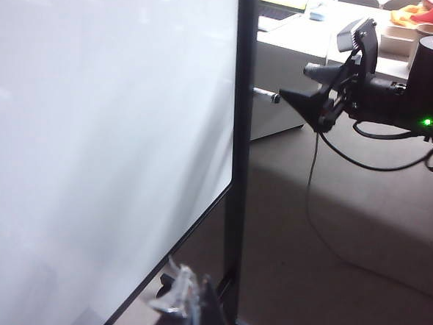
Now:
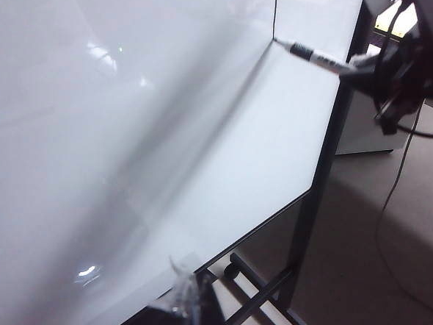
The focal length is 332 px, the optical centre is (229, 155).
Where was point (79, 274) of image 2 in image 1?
out of view
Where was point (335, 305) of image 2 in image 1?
[283, 297]
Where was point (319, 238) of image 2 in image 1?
[253, 230]
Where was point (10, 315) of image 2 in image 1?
out of view
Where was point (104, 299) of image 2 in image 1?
out of view
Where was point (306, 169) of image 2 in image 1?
[220, 160]
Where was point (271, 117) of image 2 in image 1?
[153, 95]
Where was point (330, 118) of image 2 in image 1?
[236, 91]
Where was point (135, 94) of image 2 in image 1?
out of view
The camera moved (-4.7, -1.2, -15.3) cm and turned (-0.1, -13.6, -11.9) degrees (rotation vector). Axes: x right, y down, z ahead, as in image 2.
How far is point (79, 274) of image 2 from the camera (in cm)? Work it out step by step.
In image 1: out of view, so can't triangulate
Depth ≈ 40.9 cm
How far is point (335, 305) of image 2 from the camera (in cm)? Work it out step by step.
In image 1: (283, 297)
Lens distortion: small
With the camera's turn undone = (283, 297) rotated by (0.1, 13.6, 11.9) degrees = (335, 322)
Disparity in y = 322 - 305 = 17 px
Pixels from centre = 322 - 155 = 167 px
Depth = (focal length * move down - pixels from centre * move ahead) / disparity = (332 * (-1.2) - 167 * (-15.3)) / 17 = (-398.4 - (-2555.1)) / 17 = 2156.7 / 17 = 126.9 cm
